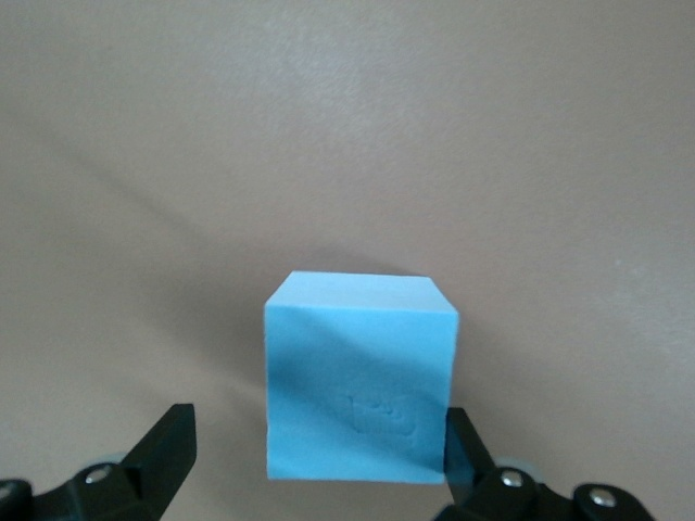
How much space is there between your fingertips and the blue block at (358, 375)?
1.7 inches
